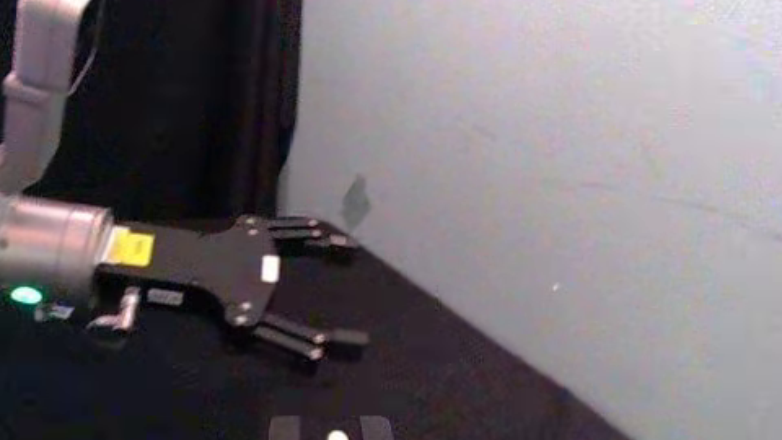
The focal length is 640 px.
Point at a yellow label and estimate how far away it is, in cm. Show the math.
Position in the image: (131, 248)
Opposite edges: (111, 243), (152, 254)
Span in pixels = √((152 - 111)² + (254 - 243)²) = 42 px
Physical span ≈ 2.3 cm
Depth = focal length · physical span / span in pixels = 640 · 2.3 / 42 = 35.0 cm
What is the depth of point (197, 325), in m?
0.57
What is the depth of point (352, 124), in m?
0.83
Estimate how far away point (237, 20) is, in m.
0.96
